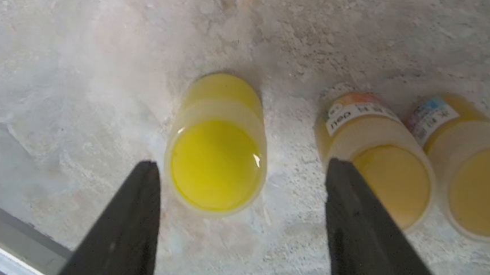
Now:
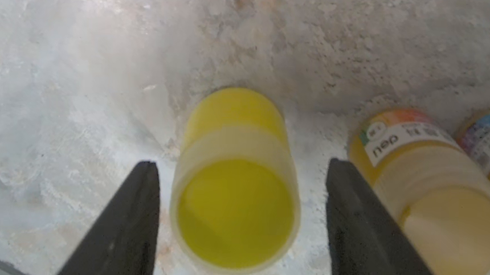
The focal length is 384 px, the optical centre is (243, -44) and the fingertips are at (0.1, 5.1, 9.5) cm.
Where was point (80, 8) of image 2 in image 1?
[97, 6]
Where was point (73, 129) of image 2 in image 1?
[88, 107]
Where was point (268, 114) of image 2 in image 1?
[248, 97]
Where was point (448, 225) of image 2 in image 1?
[384, 175]
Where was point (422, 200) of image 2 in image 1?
[363, 156]
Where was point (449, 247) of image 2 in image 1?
[385, 196]
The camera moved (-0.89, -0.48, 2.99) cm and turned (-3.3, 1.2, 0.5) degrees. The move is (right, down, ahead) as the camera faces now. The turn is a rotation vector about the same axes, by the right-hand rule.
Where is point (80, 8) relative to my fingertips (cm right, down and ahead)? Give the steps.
Same point in image 1: (97, 6)
Lens distortion: small
Corrected for the turn = (97, 6) rotated by (3.3, -1.2, -0.5) degrees = (89, -15)
Disparity in y = -15 - 8 = -23 px
Pixels from centre = -15 - (-44) = 29 px
Depth = (focal length * move down - pixels from centre * move ahead) / disparity = (384 * (-0.48) - 29 * 2.99) / (-23) = (-184.32 - 86.71) / (-23) = -271.03 / (-23) = 11.8 cm
Right of the camera = (x - centre x) * depth / focal length = (80 - 243) * 11.8 / 384 = -5.0 cm
Down from the camera = (y - centre y) * depth / focal length = (8 - (-44)) * 11.8 / 384 = 1.6 cm
Offset = (right, down, depth) - fingertips = (-5.0, 1.6, 11.8) - (0.1, 5.1, 9.5) = (-5.1, -3.5, 2.3) cm
Would the fingertips close on that exact spot? no
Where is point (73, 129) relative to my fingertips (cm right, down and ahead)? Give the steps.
Same point in image 1: (88, 107)
Lens distortion: small
Corrected for the turn = (88, 107) rotated by (3.3, -1.2, -0.5) degrees = (83, 85)
Disparity in y = 85 - 129 = -44 px
Pixels from centre = 85 - (-44) = 129 px
Depth = (focal length * move down - pixels from centre * move ahead) / disparity = (384 * (-0.48) - 129 * 2.99) / (-44) = (-184.32 - 385.71) / (-44) = -570.03 / (-44) = 13.0 cm
Right of the camera: about -5.7 cm
Down from the camera: about 5.5 cm
Offset = (right, down, depth) - fingertips = (-5.7, 5.5, 13.0) - (0.1, 5.1, 9.5) = (-5.8, 0.4, 3.5) cm
Would the fingertips close on that exact spot? no
